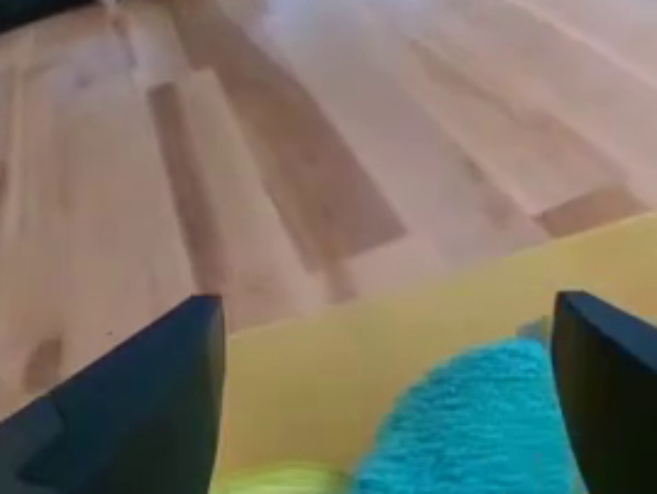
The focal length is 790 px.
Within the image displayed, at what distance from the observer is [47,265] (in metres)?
0.372

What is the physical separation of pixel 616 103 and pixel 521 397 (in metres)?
0.215

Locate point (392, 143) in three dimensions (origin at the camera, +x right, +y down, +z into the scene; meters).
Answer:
(0.030, -0.050, 0.380)

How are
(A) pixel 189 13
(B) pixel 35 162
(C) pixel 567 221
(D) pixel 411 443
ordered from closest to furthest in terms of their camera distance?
(D) pixel 411 443, (C) pixel 567 221, (B) pixel 35 162, (A) pixel 189 13

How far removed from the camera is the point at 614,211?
11.95 inches

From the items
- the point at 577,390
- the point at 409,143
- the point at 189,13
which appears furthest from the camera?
the point at 189,13

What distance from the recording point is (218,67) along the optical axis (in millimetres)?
504

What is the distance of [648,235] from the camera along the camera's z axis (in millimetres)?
224

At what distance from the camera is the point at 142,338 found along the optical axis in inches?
3.56

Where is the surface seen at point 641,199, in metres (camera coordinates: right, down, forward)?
(0.119, -0.018, 0.304)

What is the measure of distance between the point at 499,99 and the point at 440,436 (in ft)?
0.783

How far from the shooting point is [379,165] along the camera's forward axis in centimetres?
36.7

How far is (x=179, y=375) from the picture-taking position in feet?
0.273

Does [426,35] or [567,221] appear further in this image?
[426,35]

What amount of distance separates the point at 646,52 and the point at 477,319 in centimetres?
23.0

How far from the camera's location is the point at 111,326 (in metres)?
0.324

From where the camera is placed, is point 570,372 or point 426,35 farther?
point 426,35

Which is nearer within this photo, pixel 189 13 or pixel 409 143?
pixel 409 143

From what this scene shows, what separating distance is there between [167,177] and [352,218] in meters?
0.119

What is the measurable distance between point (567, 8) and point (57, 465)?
440 millimetres

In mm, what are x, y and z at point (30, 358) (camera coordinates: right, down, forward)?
(-120, 44, 321)

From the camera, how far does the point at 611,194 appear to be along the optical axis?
31.1 cm

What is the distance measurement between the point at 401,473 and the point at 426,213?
0.530 feet
